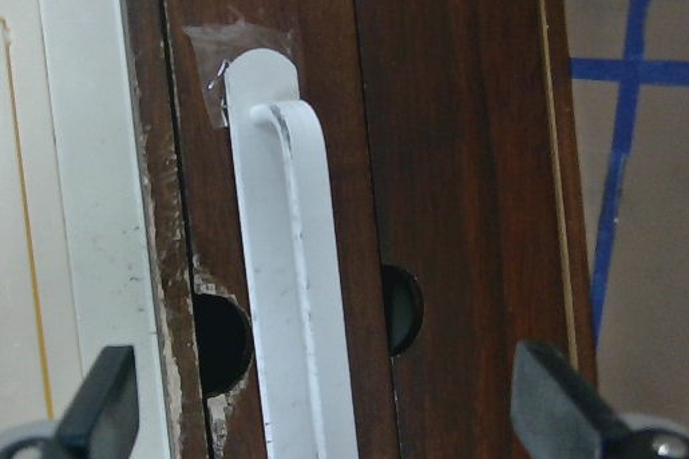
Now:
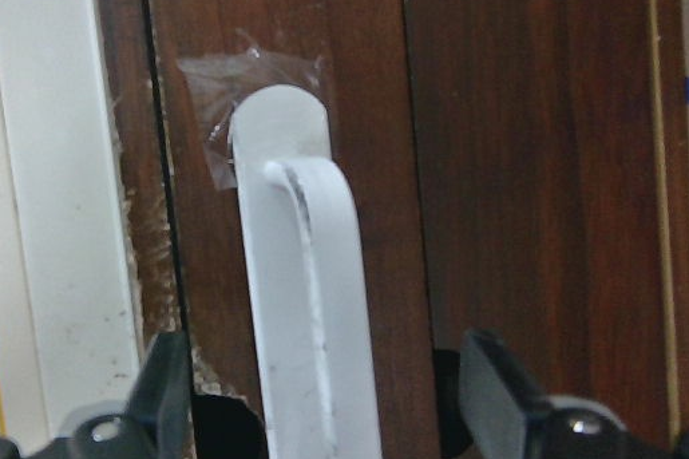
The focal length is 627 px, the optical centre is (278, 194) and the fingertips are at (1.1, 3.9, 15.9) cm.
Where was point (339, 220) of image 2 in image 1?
[312, 141]
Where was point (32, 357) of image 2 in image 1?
[65, 260]
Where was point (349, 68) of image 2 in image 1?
[314, 39]
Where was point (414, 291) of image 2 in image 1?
[365, 216]
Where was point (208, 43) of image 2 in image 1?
[206, 15]
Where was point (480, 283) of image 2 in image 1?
[416, 212]
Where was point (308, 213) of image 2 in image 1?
[288, 135]
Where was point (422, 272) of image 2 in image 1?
[371, 202]
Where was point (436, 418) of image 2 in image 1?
[384, 320]
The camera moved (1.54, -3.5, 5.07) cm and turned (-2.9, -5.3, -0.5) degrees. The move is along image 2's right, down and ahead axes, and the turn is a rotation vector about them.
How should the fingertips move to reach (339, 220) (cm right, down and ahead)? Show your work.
Match in image 1: (312, 141)
Lens distortion: small
Without the rotation = (312, 141) rotated by (2.9, 5.3, 0.5) degrees = (372, 109)
Disparity in y = 109 - 220 = -111 px
Pixels from centre = 109 - 194 = -85 px
Depth = (focal length * move down - pixels from centre * move ahead) / disparity = (627 * (-3.5) - (-85) * 5.07) / (-111) = (-2194.5 - (-430.95)) / (-111) = -1763.55 / (-111) = 15.9 cm
Right of the camera = (x - centre x) * depth / focal length = (339 - 278) * 15.9 / 627 = 1.5 cm
Down from the camera = (y - centre y) * depth / focal length = (220 - 194) * 15.9 / 627 = 0.7 cm
Offset = (right, down, depth) - fingertips = (1.5, 0.7, 15.9) - (1.1, 3.9, 15.9) = (0.4, -3.2, 0.0) cm
Would closing now pinch that exact spot? no
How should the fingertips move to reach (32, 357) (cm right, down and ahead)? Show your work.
Match in image 1: (65, 260)
Lens distortion: small
Without the rotation = (65, 260) rotated by (2.9, 5.3, 0.5) degrees = (128, 225)
Disparity in y = 225 - 357 = -132 px
Pixels from centre = 225 - 194 = 31 px
Depth = (focal length * move down - pixels from centre * move ahead) / disparity = (627 * (-3.5) - 31 * 5.07) / (-132) = (-2194.5 - 157.17) / (-132) = -2351.67 / (-132) = 17.8 cm
Right of the camera = (x - centre x) * depth / focal length = (32 - 278) * 17.8 / 627 = -7.0 cm
Down from the camera = (y - centre y) * depth / focal length = (357 - 194) * 17.8 / 627 = 4.6 cm
Offset = (right, down, depth) - fingertips = (-7.0, 4.6, 17.8) - (1.1, 3.9, 15.9) = (-8.1, 0.7, 1.9) cm
Would closing now pinch that exact spot? no
